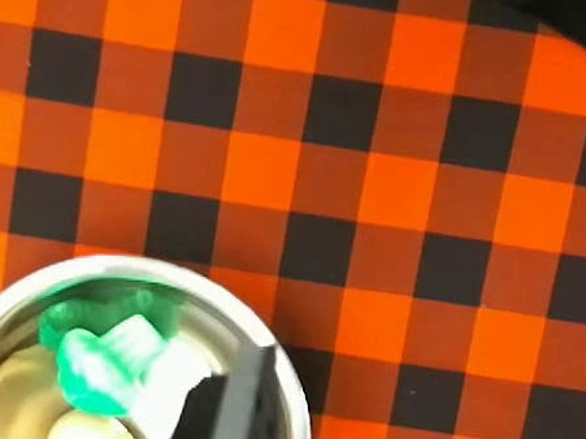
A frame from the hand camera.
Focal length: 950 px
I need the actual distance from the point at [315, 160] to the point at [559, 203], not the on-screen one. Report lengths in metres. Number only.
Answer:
0.146
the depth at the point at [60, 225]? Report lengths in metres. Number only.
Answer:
0.579
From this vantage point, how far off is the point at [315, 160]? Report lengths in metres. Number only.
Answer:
0.562
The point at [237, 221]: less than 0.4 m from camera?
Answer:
No.
